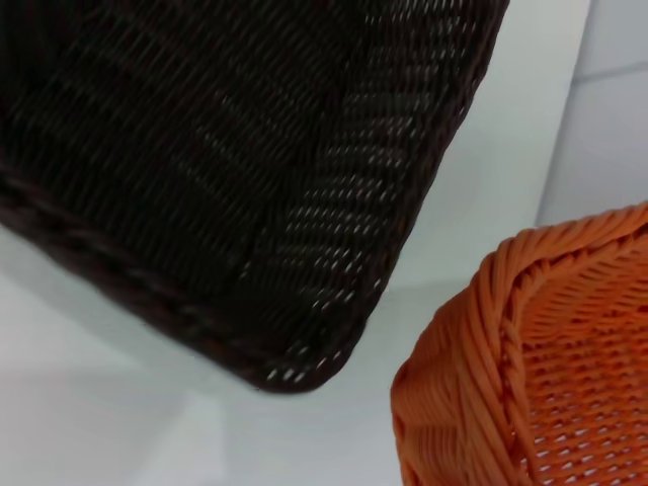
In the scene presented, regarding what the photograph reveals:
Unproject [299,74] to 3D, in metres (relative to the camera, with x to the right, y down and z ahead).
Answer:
(-0.019, -0.104, 0.377)

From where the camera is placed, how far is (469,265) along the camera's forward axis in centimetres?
50.3

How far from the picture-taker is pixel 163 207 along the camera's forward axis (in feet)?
1.05

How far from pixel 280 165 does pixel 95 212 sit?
0.12 meters

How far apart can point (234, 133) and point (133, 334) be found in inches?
4.86

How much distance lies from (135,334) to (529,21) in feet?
1.45

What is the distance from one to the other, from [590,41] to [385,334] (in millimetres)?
393

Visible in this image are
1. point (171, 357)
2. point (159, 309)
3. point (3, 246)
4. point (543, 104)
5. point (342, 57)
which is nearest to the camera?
point (159, 309)

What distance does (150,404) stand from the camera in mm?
317

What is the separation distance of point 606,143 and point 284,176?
0.40 meters

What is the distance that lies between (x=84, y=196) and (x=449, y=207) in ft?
0.93

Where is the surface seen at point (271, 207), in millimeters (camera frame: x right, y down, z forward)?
(-35, -22, 364)

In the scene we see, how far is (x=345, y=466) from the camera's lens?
1.357ft

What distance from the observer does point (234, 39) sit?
1.133 feet

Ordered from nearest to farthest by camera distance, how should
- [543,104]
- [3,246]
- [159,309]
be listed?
1. [159,309]
2. [3,246]
3. [543,104]

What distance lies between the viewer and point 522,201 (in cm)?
55.3

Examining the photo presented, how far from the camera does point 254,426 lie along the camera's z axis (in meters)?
0.36

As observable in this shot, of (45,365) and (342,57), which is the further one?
(342,57)

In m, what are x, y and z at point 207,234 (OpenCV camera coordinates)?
(-0.068, -0.006, 0.337)

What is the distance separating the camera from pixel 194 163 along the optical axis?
332mm

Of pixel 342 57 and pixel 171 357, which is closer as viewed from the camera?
pixel 171 357

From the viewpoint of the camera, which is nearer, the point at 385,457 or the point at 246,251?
the point at 246,251

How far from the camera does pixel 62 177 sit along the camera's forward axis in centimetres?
28.5
